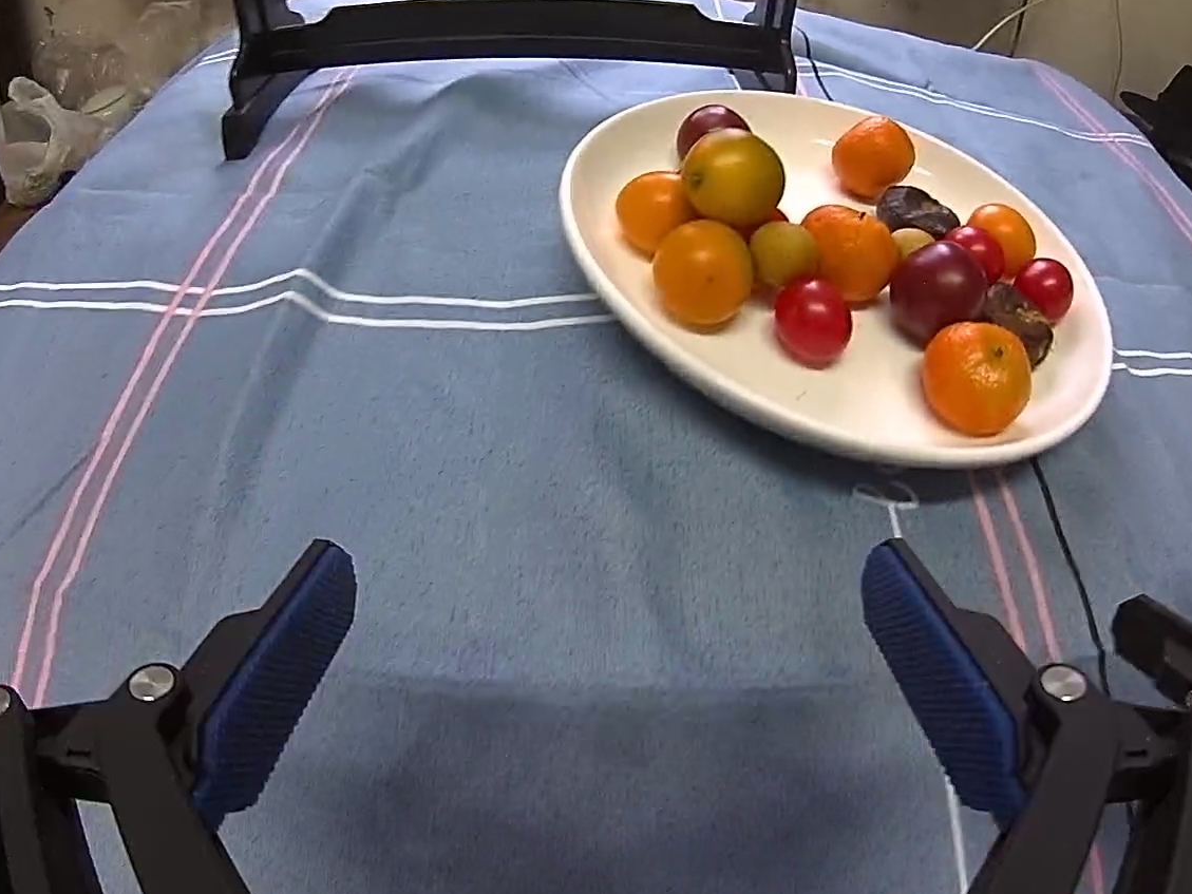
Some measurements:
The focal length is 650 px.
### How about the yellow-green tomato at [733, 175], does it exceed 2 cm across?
Yep.

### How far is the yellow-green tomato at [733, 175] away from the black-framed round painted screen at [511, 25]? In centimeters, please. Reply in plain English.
Just about 23.0 cm.

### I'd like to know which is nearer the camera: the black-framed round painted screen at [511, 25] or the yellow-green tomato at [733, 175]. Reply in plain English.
The yellow-green tomato is nearer the lens.

